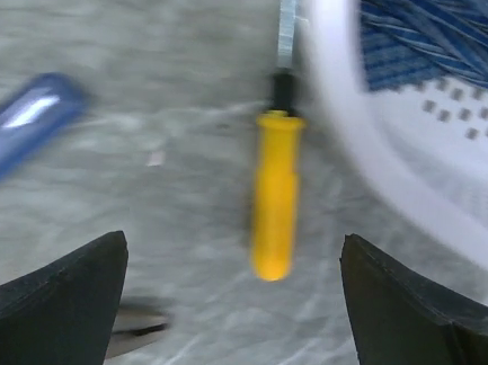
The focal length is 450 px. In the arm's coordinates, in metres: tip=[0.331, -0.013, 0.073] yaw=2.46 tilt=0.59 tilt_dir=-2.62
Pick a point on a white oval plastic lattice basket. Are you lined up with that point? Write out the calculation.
White oval plastic lattice basket: pixel (386, 186)
Spot straight below the gripper: (205, 184)
Error right in the picture ≈ 0.052 m
Error up in the picture ≈ 0.019 m
Picture right, in the arm's axes = (cos(yaw), sin(yaw)) = (cos(2.46), sin(2.46)) = (-0.777, 0.630)
Picture up, in the arm's axes = (-sin(yaw), cos(yaw)) = (-0.630, -0.777)
Move = error right × picture right + error up × picture up = 0.052 × (-0.777, 0.630) + 0.019 × (-0.630, -0.777) = (-0.052, 0.018) m
Goal = tip + move = (0.331, -0.013) + (-0.052, 0.018) = (0.279, 0.005) m
Distance to move = √((-0.052)² + 0.018²) = 0.055 m
Lined up (within 0.02 m)? 0.055 ≥ 0.02, so no
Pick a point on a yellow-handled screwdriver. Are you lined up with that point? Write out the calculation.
Yellow-handled screwdriver: pixel (272, 196)
Spot straight below the gripper: (205, 184)
Error right in the picture ≈ 0.028 m
Error up in the picture ≈ -0.003 m
Picture right, in the arm's axes = (cos(yaw), sin(yaw)) = (cos(2.46), sin(2.46)) = (-0.777, 0.630)
Picture up, in the arm's axes = (-sin(yaw), cos(yaw)) = (-0.630, -0.777)
Move = error right × picture right + error up × picture up = 0.028 × (-0.777, 0.630) + (-0.003) × (-0.630, -0.777) = (-0.020, 0.020) m
Goal = tip + move = (0.331, -0.013) + (-0.020, 0.020) = (0.311, 0.007) m
Distance to move = √((-0.020)² + 0.020²) = 0.028 m
Lined up (within 0.02 m)? 0.028 ≥ 0.02, so no
